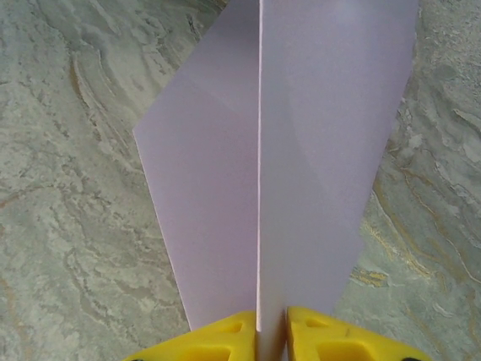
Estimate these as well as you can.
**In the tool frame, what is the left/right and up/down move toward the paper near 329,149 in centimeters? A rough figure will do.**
2cm right / 3cm up

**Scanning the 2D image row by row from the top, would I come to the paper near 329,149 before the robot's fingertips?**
yes

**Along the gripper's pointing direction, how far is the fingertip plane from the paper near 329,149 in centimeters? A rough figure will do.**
about 7cm

